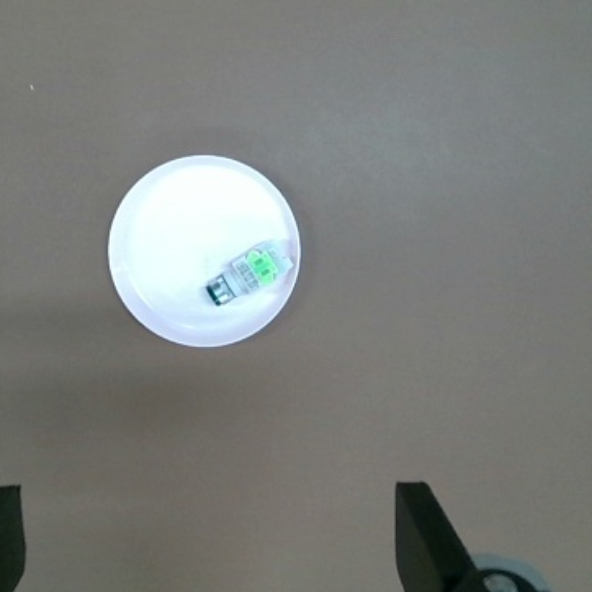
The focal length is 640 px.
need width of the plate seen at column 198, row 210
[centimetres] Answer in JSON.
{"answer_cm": 18.4}
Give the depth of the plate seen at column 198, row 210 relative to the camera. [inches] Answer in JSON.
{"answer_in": 24.2}
